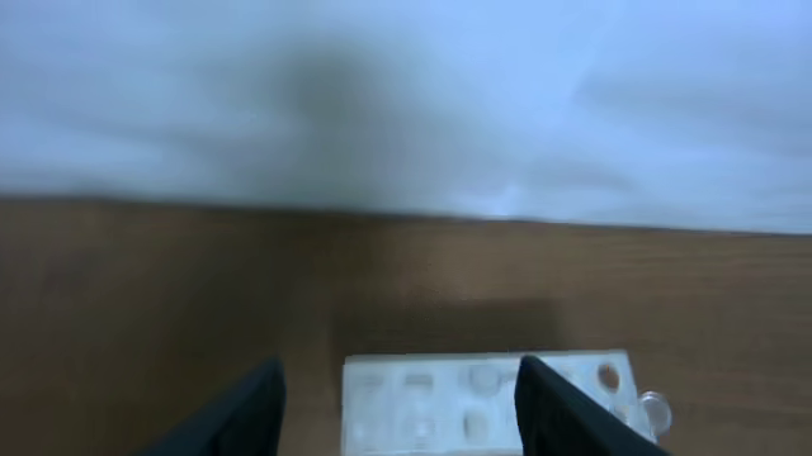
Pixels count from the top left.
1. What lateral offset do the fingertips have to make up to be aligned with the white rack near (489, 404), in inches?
It's 1.8 in to the right.
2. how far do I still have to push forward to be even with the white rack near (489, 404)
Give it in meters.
Looks like 0.099 m.
